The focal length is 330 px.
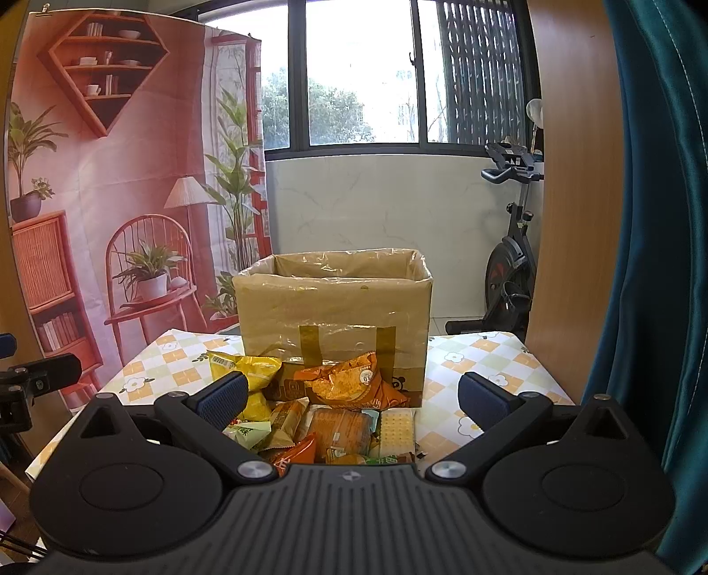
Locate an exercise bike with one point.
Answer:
(509, 274)

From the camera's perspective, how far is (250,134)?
1.461 meters

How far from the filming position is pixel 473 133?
178.6cm

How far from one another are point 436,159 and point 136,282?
161.6cm

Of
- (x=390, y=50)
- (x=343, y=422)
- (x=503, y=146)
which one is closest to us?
(x=343, y=422)

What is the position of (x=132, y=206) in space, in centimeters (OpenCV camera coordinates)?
(-82.9, -33.0, 101.5)

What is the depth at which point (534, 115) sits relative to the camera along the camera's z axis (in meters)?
1.497

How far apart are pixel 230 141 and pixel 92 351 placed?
3.613ft

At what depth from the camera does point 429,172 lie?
1.739m

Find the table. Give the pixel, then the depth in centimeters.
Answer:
[496,363], 62.3 centimeters

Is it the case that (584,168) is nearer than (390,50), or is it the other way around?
(584,168)

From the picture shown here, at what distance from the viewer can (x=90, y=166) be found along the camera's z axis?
82.0 centimetres

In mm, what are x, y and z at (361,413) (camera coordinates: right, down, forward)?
(13, 169, 448)

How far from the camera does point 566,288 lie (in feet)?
1.852

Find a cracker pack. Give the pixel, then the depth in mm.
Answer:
[397, 427], 445 mm

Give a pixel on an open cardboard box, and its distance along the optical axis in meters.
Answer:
(334, 310), 0.464 meters

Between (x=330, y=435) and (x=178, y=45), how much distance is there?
155.0cm

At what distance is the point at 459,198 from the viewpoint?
176.6cm

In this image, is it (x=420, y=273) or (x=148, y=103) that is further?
(x=148, y=103)

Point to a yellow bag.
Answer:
(252, 372)

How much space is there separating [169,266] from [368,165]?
1175 mm

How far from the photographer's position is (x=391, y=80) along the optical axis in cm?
171.2

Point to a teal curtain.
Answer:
(664, 221)
